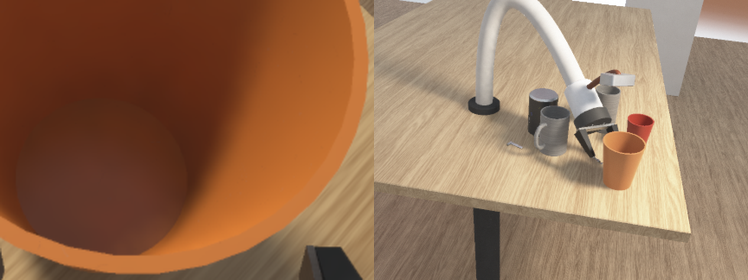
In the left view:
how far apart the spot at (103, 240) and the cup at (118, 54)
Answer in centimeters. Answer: 6.0
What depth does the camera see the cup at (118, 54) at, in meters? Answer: 0.196
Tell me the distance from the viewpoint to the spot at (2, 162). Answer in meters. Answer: 0.185
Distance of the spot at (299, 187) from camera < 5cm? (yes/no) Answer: No
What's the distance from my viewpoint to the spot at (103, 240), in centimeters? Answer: 20.2
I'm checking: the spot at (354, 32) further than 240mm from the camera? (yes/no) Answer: No
